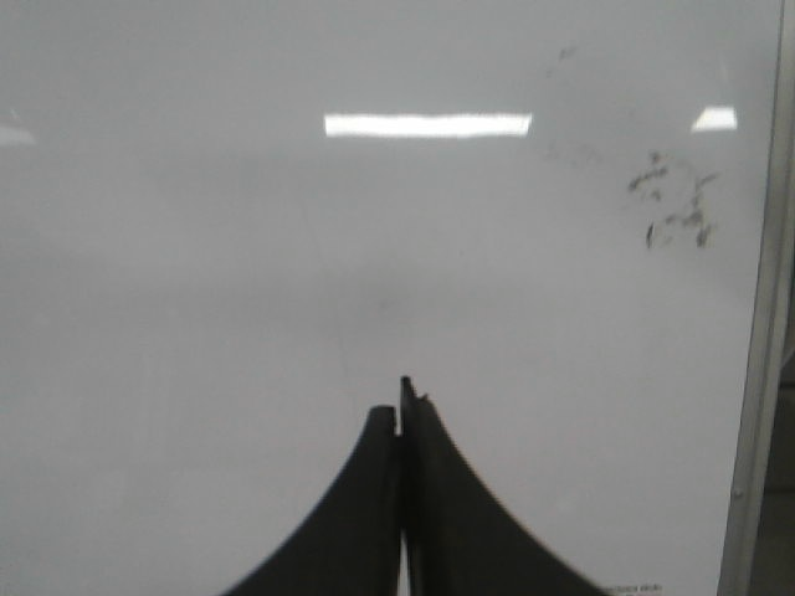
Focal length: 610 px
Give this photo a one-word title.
Whiteboard
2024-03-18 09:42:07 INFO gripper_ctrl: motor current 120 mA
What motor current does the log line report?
The log line reports a motor current of 120 mA.
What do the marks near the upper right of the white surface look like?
They are small, dark, irregular smudges scattered in a loose cluster.
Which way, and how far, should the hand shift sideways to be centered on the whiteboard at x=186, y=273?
12.0 centimetres left or so.
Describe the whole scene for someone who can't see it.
A glossy white board fills most of the view, with bright light reflections and a few dark smudges near its upper right. A metal-coloured frame edge runs down the right side. Dark pointed gripper fingers reach up from the bottom centre.
